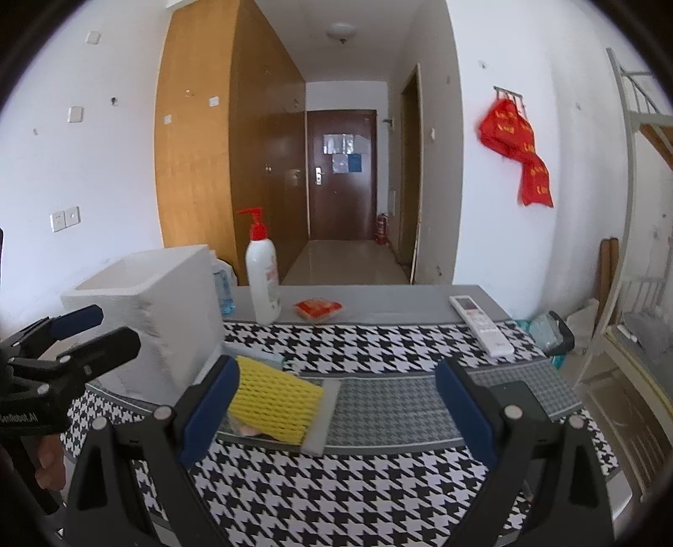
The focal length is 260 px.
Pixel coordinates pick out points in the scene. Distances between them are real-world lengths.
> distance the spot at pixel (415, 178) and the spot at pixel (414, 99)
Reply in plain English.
Straight-line distance, the spot at pixel (415, 178) to the spot at pixel (414, 99): 0.89 meters.
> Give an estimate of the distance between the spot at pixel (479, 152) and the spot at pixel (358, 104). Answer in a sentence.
From the spot at pixel (479, 152) to the spot at pixel (358, 104) it is 2.88 meters.
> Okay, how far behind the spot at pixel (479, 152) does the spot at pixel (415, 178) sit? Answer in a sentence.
The extra depth of the spot at pixel (415, 178) over the spot at pixel (479, 152) is 1.43 meters.
